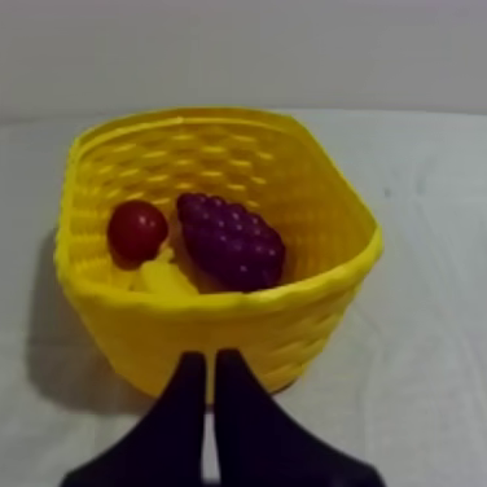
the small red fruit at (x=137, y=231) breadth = 2.0 inches
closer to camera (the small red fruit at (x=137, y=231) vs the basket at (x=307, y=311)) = The basket
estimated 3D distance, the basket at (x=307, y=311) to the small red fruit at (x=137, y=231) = 7.6 inches
